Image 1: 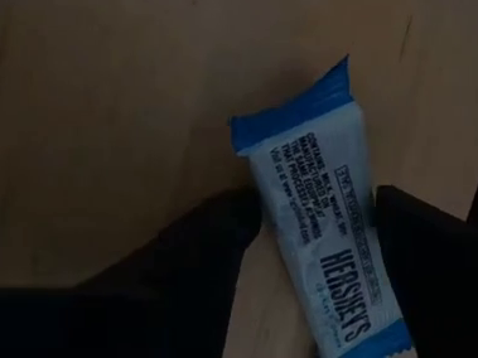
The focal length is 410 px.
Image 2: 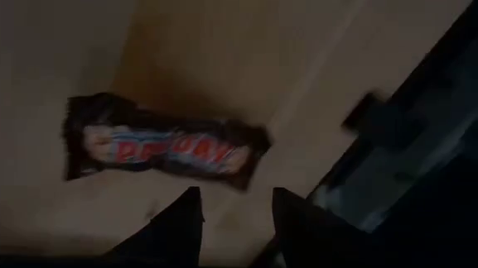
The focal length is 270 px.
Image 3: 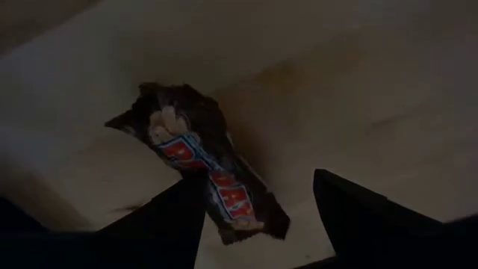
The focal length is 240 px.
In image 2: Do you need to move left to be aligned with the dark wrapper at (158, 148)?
Yep.
